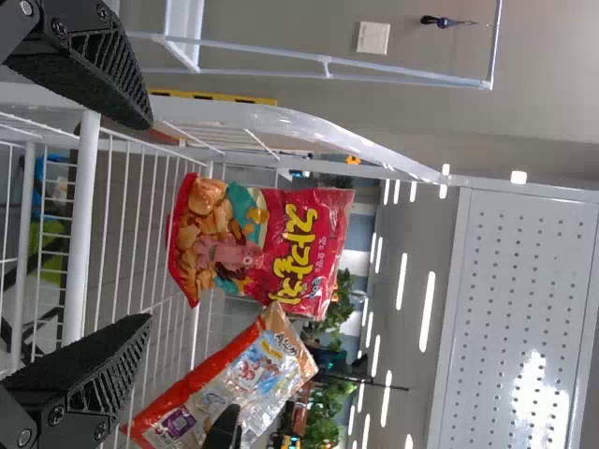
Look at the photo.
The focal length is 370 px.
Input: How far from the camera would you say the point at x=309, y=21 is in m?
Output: 1.497 m
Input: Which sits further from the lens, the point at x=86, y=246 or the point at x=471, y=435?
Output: the point at x=471, y=435
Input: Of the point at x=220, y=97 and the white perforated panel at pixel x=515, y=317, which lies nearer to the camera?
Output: the white perforated panel at pixel x=515, y=317
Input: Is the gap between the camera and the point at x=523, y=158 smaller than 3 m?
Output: yes
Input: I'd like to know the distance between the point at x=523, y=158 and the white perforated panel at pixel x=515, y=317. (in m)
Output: 1.553 m
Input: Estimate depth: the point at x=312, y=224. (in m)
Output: 0.442 m
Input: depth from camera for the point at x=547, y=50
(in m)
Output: 1.388 m
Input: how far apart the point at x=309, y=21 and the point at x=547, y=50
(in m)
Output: 0.928 m
